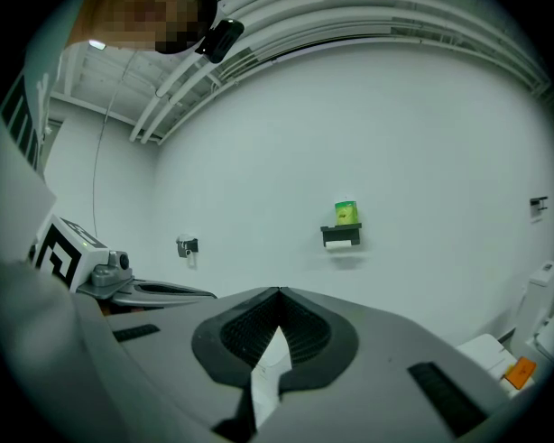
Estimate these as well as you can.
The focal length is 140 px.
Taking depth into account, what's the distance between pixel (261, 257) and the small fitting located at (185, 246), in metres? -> 0.671 metres
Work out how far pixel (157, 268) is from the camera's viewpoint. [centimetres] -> Approximately 138.1 centimetres.
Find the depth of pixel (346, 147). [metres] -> It's 0.598 metres away.
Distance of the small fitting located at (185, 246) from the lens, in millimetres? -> That's 962 millimetres.
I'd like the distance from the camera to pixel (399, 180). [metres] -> Maybe 0.486 metres.
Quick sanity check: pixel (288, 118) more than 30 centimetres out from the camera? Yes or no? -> Yes.
